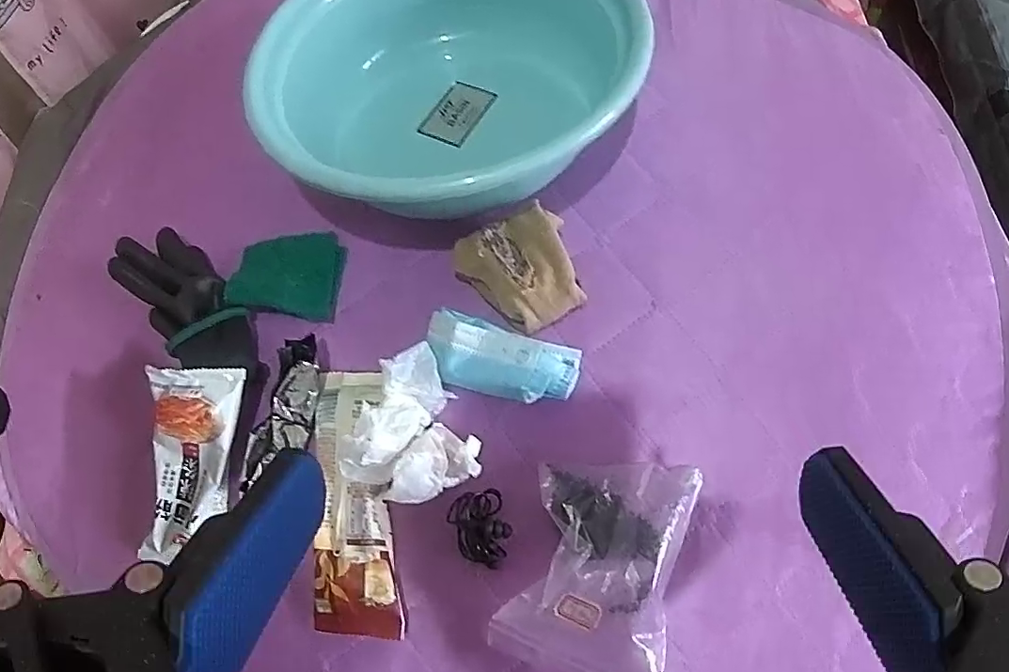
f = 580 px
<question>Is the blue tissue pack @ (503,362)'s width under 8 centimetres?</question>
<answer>yes</answer>
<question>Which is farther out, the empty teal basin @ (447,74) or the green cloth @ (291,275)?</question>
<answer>the empty teal basin</answer>
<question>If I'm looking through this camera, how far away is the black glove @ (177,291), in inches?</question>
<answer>~13 inches</answer>
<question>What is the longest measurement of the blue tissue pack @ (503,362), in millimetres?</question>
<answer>~90 millimetres</answer>
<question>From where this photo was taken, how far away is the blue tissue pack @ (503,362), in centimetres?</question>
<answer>~31 centimetres</answer>
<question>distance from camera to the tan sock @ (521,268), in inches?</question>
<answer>~13 inches</answer>
